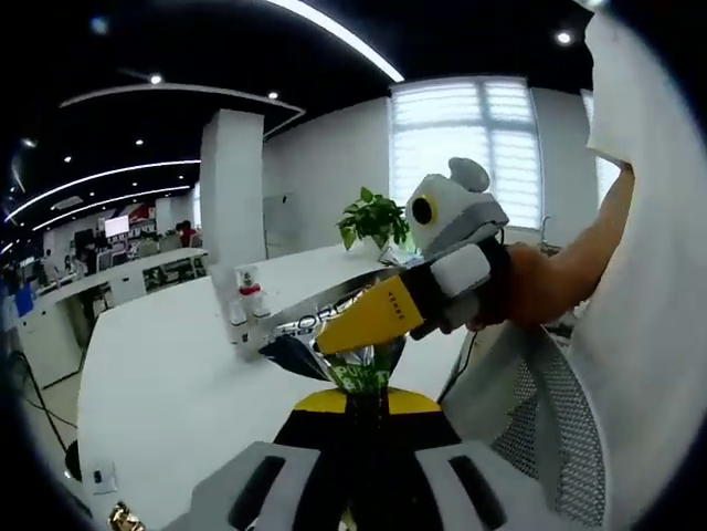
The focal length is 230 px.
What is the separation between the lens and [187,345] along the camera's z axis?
41.2 cm

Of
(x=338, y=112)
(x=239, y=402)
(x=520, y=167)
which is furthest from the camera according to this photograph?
(x=338, y=112)

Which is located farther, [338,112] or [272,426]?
[338,112]

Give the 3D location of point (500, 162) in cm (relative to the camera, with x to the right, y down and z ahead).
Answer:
(143.5, -124.1, 192.0)

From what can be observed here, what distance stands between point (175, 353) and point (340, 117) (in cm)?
327.0

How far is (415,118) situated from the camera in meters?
2.214

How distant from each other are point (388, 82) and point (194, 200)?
5.278 m

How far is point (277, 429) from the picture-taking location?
0.244m

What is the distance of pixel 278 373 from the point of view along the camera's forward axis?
1.183 ft

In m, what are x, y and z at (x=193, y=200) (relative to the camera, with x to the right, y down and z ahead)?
(-4.417, -2.056, 4.601)

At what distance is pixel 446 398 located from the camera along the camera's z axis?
11.23 inches

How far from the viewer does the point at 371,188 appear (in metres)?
2.655

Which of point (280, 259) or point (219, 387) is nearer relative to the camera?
point (219, 387)

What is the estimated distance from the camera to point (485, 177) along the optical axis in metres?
0.158

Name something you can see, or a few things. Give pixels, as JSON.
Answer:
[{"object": "table", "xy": [166, 387]}]

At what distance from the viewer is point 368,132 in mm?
2500

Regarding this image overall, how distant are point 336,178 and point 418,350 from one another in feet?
9.387

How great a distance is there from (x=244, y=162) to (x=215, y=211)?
74.2cm
